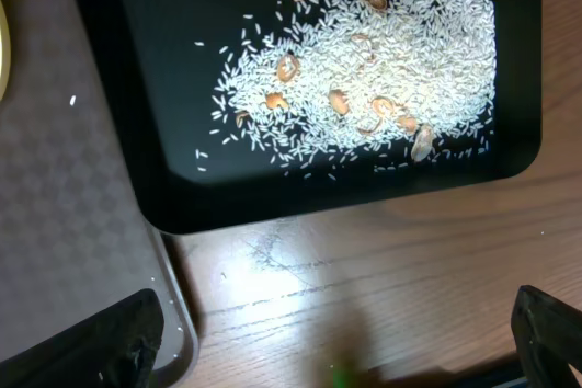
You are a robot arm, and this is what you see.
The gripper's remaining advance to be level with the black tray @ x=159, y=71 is 18 cm.
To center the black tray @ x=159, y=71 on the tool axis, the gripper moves 12 cm to the left and 4 cm up.
